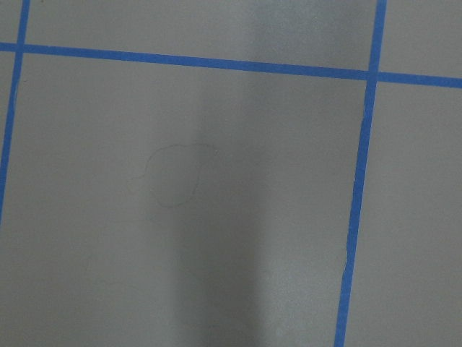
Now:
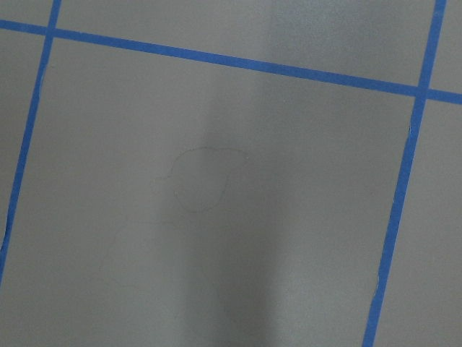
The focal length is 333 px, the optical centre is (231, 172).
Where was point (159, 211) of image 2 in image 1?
[138, 209]
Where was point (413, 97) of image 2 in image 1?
[365, 81]
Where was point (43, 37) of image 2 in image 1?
[13, 53]
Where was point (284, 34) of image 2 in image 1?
[240, 32]
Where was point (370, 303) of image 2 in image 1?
[342, 277]
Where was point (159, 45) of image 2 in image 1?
[124, 52]
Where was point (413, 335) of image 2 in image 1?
[384, 302]
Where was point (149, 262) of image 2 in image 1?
[133, 258]
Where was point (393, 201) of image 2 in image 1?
[355, 179]
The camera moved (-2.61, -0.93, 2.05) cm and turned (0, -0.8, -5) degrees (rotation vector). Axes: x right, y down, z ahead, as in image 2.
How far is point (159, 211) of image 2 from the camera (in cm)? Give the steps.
In image 1: (138, 209)
Lens distortion: small
Without the rotation = (138, 209) rotated by (0, 0.8, 5) degrees = (140, 201)
Parallax in x = 140 - 159 = -19 px
Pixels from centre = 140 - 231 = -91 px
Depth = (focal length · move right - pixels from centre · move ahead) / parallax = (333 · (-2.61) - (-91) · 2.05) / (-19) = (-869.13 - (-186.55)) / (-19) = -682.58 / (-19) = 35.9 cm
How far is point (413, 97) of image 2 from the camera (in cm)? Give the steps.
In image 1: (365, 81)
Lens distortion: small
Without the rotation = (365, 81) rotated by (0, 0.8, 5) degrees = (378, 93)
Parallax in x = 378 - 413 = -35 px
Pixels from centre = 378 - 231 = 147 px
Depth = (focal length · move right - pixels from centre · move ahead) / parallax = (333 · (-2.61) - 147 · 2.05) / (-35) = (-869.13 - 301.35) / (-35) = -1170.48 / (-35) = 33.4 cm
